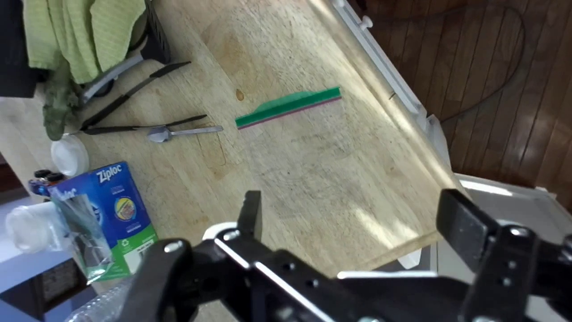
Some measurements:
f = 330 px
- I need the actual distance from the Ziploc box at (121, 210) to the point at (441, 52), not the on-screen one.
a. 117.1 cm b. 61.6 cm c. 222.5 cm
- a
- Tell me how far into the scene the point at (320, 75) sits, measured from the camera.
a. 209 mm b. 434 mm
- b
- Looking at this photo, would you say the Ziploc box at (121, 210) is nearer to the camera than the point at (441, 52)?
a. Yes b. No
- a
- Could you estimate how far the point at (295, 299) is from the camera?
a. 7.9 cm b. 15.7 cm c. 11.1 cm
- a
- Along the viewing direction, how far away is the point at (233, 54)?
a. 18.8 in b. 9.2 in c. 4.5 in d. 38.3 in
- a
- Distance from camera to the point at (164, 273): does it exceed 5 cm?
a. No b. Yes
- b
